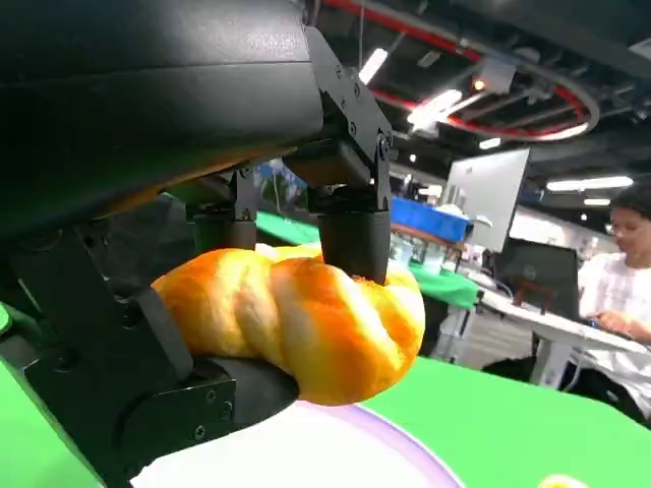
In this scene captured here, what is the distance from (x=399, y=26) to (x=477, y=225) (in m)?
3.346

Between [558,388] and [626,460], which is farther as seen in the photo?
[558,388]

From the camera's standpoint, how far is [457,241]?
1086 millimetres

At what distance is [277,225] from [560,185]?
17.471 ft

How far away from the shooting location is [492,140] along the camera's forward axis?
5933mm

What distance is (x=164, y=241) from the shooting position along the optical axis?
3.053 feet

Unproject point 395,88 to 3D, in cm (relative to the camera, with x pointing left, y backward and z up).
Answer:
(-95.6, -596.9, 234.8)

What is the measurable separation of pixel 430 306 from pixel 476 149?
18.327 feet

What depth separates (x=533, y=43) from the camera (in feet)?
12.567

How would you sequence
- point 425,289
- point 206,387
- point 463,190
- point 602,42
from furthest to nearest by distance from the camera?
point 602,42, point 463,190, point 425,289, point 206,387

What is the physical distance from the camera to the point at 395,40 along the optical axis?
4.888 metres

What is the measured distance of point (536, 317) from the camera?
41.24 inches

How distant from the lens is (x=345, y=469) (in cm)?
25.5

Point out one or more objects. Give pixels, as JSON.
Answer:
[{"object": "person", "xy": [622, 295]}, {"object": "bread", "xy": [304, 320]}]

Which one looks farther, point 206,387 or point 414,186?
point 414,186

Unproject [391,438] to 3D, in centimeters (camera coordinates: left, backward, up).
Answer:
(-4.2, -28.2, -13.8)

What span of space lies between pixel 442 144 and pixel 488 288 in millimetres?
5118

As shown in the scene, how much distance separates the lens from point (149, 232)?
91.7 centimetres
